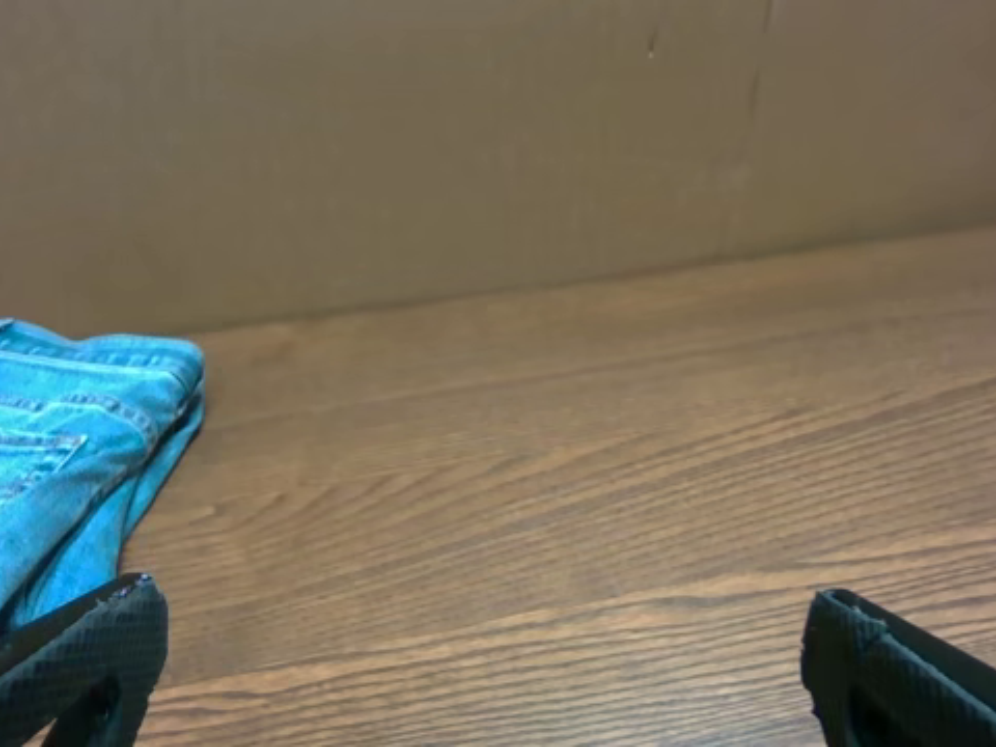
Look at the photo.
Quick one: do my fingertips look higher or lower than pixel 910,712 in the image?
higher

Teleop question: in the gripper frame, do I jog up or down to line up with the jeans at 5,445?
down

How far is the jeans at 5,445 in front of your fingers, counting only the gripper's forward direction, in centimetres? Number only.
23.2

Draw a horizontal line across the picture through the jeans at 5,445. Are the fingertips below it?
yes

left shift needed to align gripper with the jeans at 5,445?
yes

